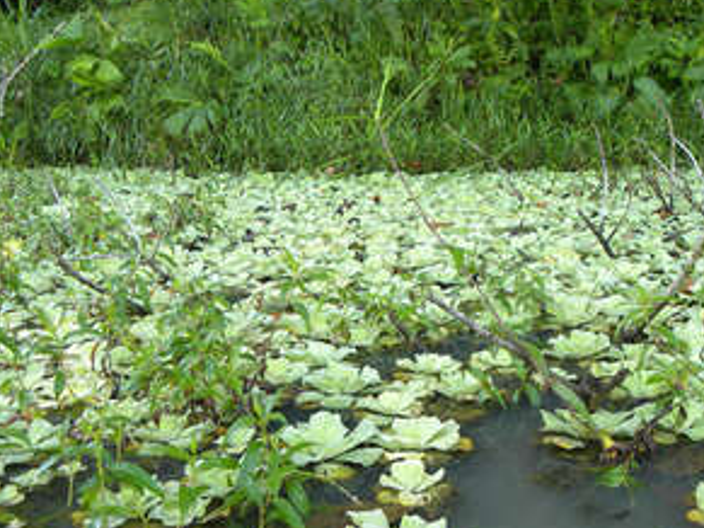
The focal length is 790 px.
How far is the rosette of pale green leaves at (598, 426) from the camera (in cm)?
131.8
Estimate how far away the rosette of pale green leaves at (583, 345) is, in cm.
163.8
